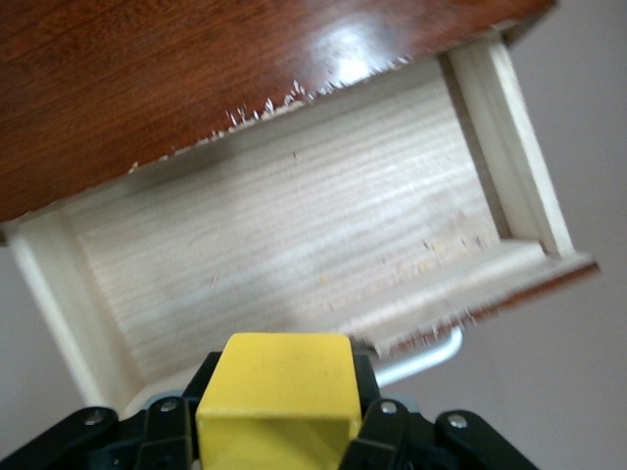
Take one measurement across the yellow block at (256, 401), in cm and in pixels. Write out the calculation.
Physical size ~ 4.9 cm
Edges: (201, 401), (359, 401)
Size in the image = 359 - 201 = 158 px
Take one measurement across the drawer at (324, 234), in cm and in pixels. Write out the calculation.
Physical size ~ 32.3 cm
Edges: (58, 344), (538, 146)
Size in the image = sqrt((538 - 58)**2 + (344 - 146)**2) = 519 px
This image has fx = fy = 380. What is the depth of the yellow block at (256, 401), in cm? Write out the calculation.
Depth = focal length * physical size / size in the image = 380 * 4.9 / 158 = 11.8 cm
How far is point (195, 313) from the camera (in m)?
0.288
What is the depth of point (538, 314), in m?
0.410
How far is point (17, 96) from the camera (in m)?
0.191
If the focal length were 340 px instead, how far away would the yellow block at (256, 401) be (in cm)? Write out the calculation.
Depth = focal length * physical size / size in the image = 340 * 4.9 / 158 = 10.5 cm
